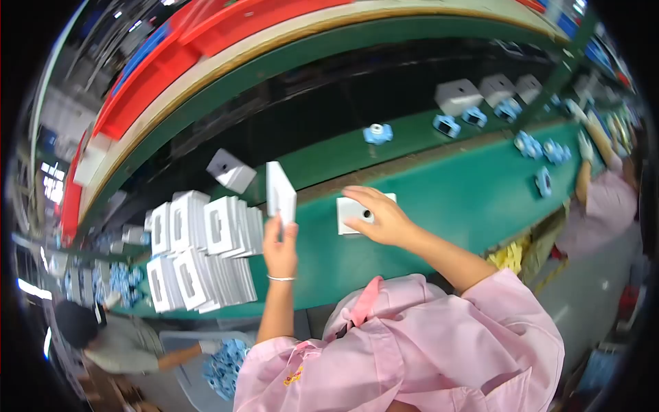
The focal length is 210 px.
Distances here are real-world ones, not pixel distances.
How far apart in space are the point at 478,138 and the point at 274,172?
0.69 m

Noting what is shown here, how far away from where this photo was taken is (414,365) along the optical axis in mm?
163

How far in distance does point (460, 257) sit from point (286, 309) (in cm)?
32.3

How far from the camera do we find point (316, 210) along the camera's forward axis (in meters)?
0.63

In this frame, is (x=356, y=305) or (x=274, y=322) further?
(x=356, y=305)

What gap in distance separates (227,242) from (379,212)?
0.38 meters

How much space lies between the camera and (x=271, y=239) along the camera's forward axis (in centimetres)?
35.5

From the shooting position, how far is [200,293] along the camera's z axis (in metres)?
0.39

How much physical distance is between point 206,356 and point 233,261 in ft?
2.40

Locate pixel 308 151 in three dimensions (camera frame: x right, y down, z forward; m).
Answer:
(-0.087, -0.187, 0.693)

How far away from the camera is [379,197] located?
344 millimetres

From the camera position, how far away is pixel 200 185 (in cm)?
101.0

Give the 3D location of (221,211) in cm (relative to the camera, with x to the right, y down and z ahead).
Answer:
(-29.3, 1.2, 49.3)

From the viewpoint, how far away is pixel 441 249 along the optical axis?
0.30 metres

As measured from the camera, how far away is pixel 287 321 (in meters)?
0.35

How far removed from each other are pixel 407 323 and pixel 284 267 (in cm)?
22.7

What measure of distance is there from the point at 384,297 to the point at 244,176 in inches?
22.01

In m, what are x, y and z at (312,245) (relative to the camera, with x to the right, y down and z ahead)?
(-0.066, 0.114, 0.624)

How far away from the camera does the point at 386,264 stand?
56.9cm
